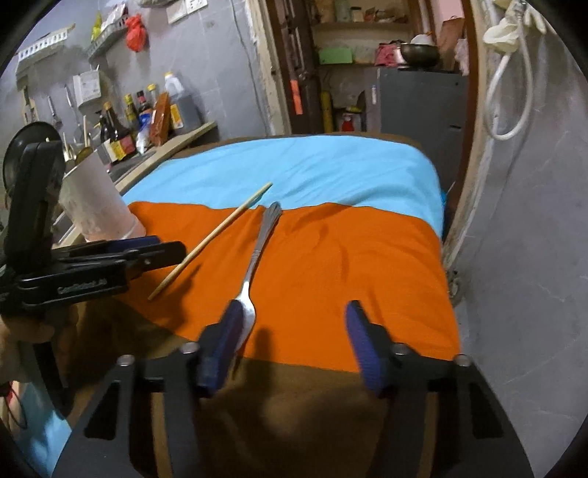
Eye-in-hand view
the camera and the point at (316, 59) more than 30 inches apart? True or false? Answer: True
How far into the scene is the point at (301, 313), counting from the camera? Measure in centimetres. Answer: About 15 centimetres
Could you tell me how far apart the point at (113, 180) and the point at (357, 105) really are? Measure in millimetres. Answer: About 1608 millimetres
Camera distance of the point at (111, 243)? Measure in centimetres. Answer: About 17 centimetres
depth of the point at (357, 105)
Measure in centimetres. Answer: About 140 centimetres
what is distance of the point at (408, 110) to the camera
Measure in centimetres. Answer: About 78 centimetres
